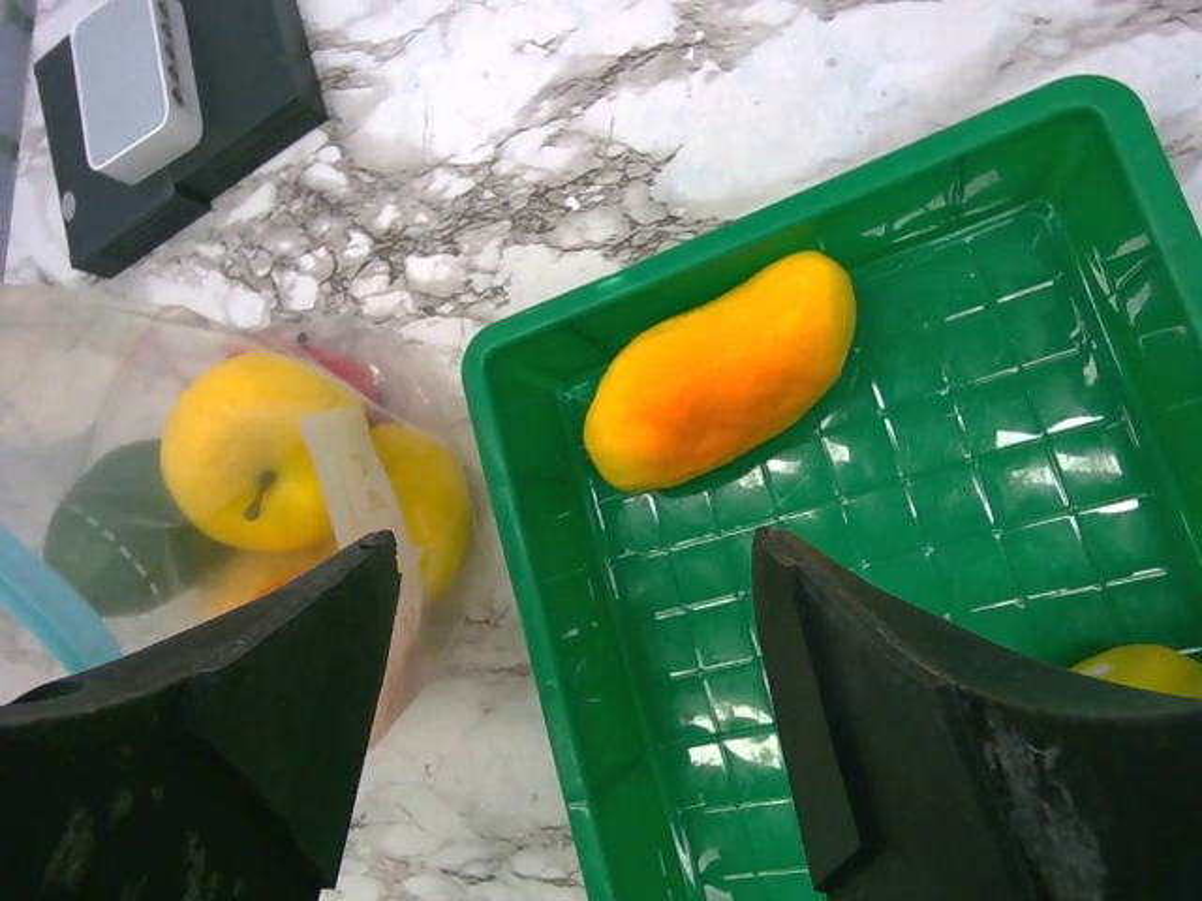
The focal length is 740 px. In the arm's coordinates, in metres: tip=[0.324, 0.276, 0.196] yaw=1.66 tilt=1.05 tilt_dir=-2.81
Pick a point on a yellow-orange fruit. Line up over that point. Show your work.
Yellow-orange fruit: at (716, 380)
Going straight down, the gripper lands at: (761, 552)
Error right in the picture ≈ -0.002 m
Error up in the picture ≈ 0.061 m
Picture right, in the arm's axes = (cos(yaw), sin(yaw)) = (cos(1.66), sin(1.66)) = (-0.089, 0.996)
Picture up, in the arm's axes = (-sin(yaw), cos(yaw)) = (-0.996, -0.089)
Move = error right × picture right + error up × picture up = -0.002 × (-0.089, 0.996) + 0.061 × (-0.996, -0.089) = (-0.061, -0.007) m
Target = tip + move = (0.324, 0.276) + (-0.061, -0.007) = (0.263, 0.269) m
Length of the move = √((-0.061)² + (-0.007)²) = 0.061 m
Lined up before moving (within 0.02 m)? 0.061 ≥ 0.02, so no
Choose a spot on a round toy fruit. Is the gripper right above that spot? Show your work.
Round toy fruit: at (239, 470)
Going straight down, the gripper lands at: (761, 552)
Error right in the picture ≈ -0.160 m
Error up in the picture ≈ 0.032 m
Picture right, in the arm's axes = (cos(yaw), sin(yaw)) = (cos(1.66), sin(1.66)) = (-0.089, 0.996)
Picture up, in the arm's axes = (-sin(yaw), cos(yaw)) = (-0.996, -0.089)
Move = error right × picture right + error up × picture up = -0.160 × (-0.089, 0.996) + 0.032 × (-0.996, -0.089) = (-0.018, -0.162) m
Target = tip + move = (0.324, 0.276) + (-0.018, -0.162) = (0.306, 0.114) m
Length of the move = √((-0.018)² + (-0.162)²) = 0.163 m
Lined up (within 0.02 m)? 0.163 ≥ 0.02, so no
